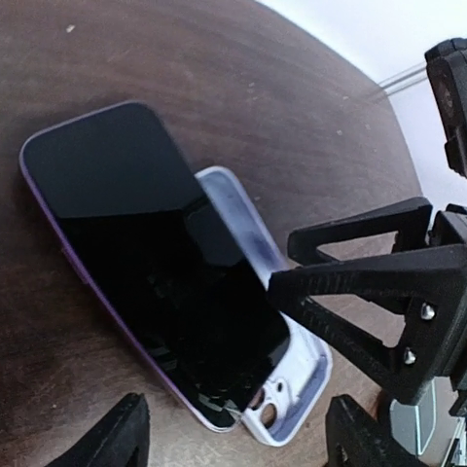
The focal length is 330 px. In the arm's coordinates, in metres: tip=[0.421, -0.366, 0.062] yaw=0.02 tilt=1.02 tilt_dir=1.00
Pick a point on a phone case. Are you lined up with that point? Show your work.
Phone case: at (297, 383)
Spot straight below the gripper: (179, 401)
Gap right in the picture ≈ 0.095 m
Gap up in the picture ≈ 0.003 m
Picture right, in the arm's axes = (cos(yaw), sin(yaw)) = (cos(0.02), sin(0.02)) = (1.000, 0.020)
Picture up, in the arm's axes = (-sin(yaw), cos(yaw)) = (-0.020, 1.000)
Move = gap right × picture right + gap up × picture up = 0.095 × (1.000, 0.020) + 0.003 × (-0.020, 1.000) = (0.095, 0.005) m
Goal = tip + move = (0.421, -0.366) + (0.095, 0.005) = (0.516, -0.361) m
Distance to move = √(0.095² + 0.005²) = 0.095 m
Lined up (within 0.02 m)? 0.095 ≥ 0.02, so no
